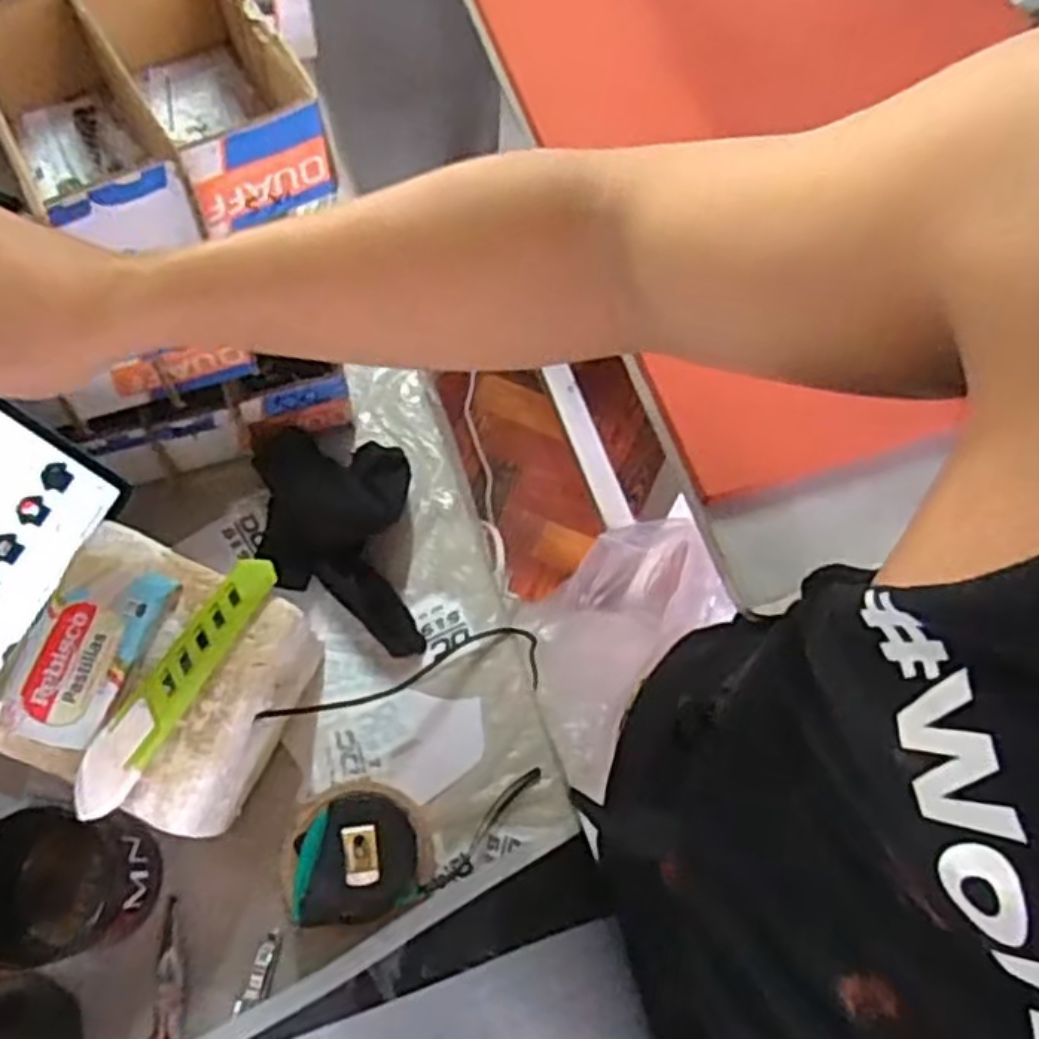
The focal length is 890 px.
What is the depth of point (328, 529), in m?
0.594
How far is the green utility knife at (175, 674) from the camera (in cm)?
49.0
